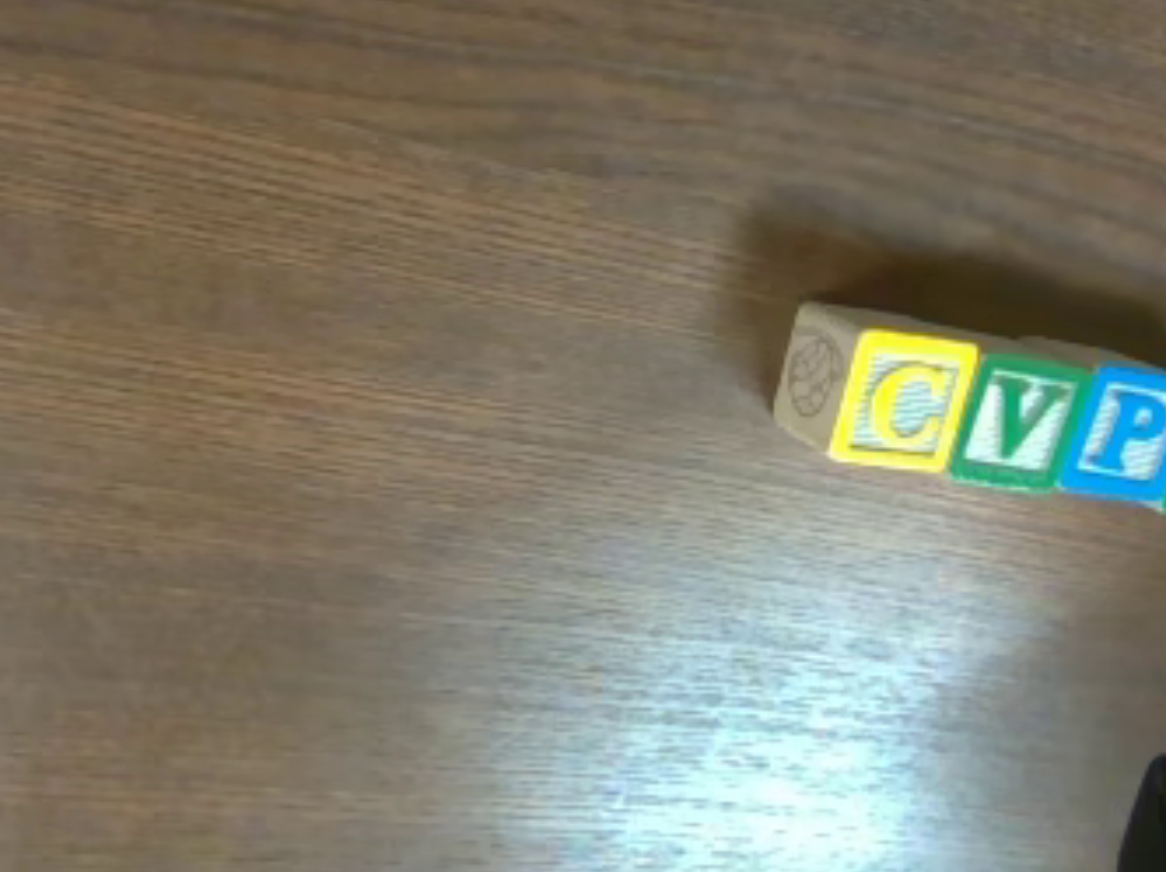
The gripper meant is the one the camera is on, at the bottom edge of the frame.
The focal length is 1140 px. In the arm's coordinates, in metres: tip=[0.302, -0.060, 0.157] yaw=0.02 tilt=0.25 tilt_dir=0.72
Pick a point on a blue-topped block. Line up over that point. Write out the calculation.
Blue-topped block: pixel (1139, 407)
Spot straight below the gripper: (345, 380)
Error right in the image: about 0.180 m
Error up in the image: about -0.007 m
Image right, in the arm's axes = (cos(yaw), sin(yaw)) = (cos(0.02), sin(0.02)) = (1.000, 0.020)
Image up, in the arm's axes = (-sin(yaw), cos(yaw)) = (-0.020, 1.000)
Move = error right * image right + error up * image up = 0.180 * (1.000, 0.020) + (-0.007) * (-0.020, 1.000) = (0.180, -0.003) m
Goal = tip + move = (0.302, -0.060) + (0.180, -0.003) = (0.482, -0.063) m
Distance to move = sqrt(0.180^2 + (-0.003)^2) = 0.180 m
Lined up before the move (within 0.02 m)? 0.180 >= 0.02, so no
